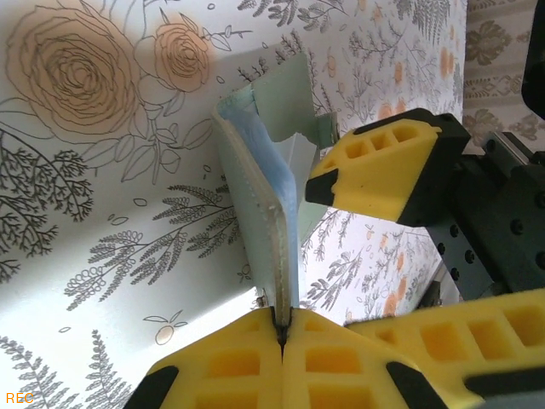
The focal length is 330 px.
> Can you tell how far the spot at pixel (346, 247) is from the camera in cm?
26.7 cm.
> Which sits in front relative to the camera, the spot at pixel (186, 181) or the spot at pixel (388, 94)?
The spot at pixel (186, 181).
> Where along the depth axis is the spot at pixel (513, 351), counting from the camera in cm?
8.7 cm.
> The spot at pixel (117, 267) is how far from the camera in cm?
12.1 cm.
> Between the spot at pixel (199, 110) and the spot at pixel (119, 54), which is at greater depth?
The spot at pixel (199, 110).
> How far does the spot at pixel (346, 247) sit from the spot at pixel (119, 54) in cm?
20.8 cm.
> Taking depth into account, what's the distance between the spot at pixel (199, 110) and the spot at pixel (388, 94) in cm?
22.0 cm.
